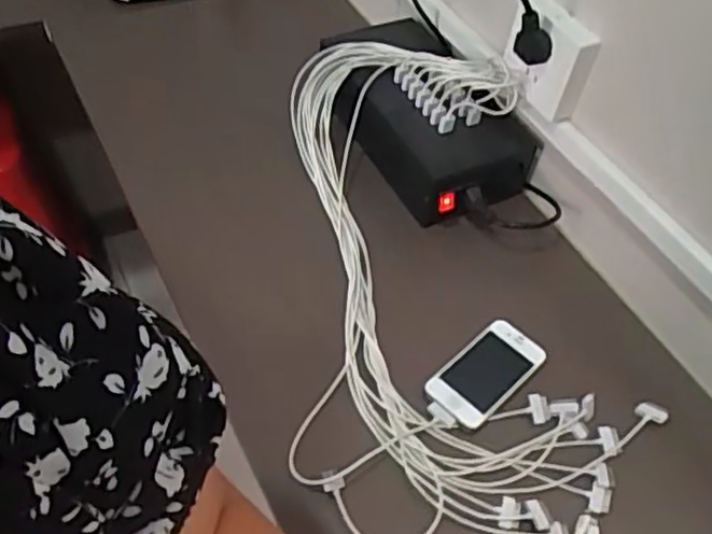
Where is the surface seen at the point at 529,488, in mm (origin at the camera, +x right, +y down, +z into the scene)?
(139, 178, 587)

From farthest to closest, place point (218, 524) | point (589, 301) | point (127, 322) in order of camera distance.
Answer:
point (589, 301) > point (218, 524) > point (127, 322)

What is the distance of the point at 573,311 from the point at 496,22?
0.321 meters

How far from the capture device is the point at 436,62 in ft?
2.473

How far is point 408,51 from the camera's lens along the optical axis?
2.561ft

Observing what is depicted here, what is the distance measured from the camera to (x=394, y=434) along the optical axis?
1.954ft

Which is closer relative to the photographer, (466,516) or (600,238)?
(466,516)

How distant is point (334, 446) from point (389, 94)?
1.288 feet

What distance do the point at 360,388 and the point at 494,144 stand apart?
28.5cm

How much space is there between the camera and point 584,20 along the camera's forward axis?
2.125 ft

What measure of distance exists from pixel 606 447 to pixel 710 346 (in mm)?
145

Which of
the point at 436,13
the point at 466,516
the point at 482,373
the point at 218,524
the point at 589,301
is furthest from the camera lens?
the point at 436,13

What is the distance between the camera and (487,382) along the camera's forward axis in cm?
63.4

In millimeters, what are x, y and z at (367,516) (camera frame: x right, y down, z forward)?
(9, 193, 561)

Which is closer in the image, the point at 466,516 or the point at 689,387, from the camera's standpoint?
the point at 466,516

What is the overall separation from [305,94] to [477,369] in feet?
1.174

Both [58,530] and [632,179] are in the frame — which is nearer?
[58,530]

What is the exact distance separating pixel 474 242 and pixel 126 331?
0.569m

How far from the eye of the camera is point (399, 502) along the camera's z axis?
570mm

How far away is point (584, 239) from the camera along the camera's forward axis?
759 mm

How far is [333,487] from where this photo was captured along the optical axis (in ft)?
1.842

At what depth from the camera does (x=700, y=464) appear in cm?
61.8

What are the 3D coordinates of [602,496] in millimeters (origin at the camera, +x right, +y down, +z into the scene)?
(197, 184, 586)
